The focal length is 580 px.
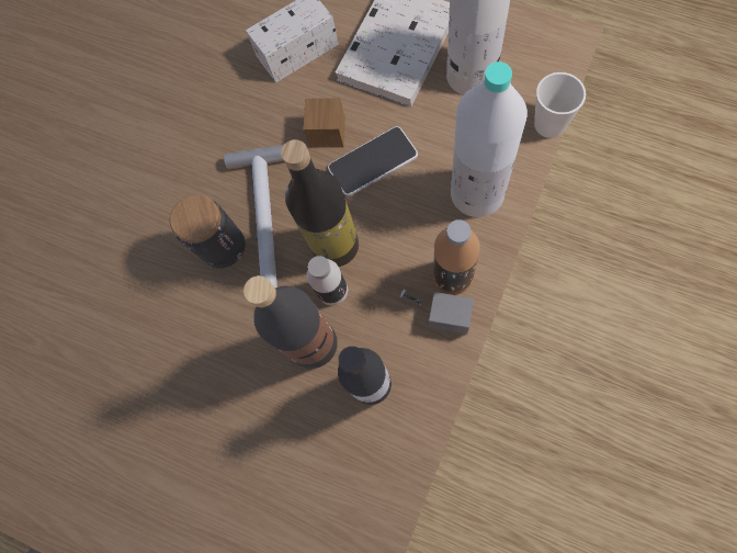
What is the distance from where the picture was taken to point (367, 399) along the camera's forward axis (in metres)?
0.796

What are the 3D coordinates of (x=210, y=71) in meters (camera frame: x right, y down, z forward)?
(-0.286, -0.370, 1.073)

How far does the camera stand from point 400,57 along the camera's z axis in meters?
1.015

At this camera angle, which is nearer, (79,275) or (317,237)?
(317,237)

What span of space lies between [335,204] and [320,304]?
0.216m

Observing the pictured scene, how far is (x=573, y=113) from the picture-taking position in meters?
0.886

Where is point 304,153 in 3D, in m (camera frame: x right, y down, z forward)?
(-0.072, -0.139, 0.661)

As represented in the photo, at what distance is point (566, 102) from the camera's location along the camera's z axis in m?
0.944

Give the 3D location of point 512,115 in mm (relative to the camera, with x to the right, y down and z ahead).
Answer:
(174, -194, 698)

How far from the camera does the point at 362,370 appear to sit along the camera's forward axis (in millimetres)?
666

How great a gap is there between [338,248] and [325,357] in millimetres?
160

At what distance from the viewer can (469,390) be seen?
1649 millimetres

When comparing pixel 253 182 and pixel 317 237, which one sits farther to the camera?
pixel 253 182

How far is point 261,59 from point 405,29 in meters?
0.259

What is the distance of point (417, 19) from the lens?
3.398 feet

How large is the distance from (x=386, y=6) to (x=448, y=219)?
421mm

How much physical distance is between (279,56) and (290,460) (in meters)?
0.658

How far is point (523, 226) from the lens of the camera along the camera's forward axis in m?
0.925

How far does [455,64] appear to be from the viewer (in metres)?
0.946

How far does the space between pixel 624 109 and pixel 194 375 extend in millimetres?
1614
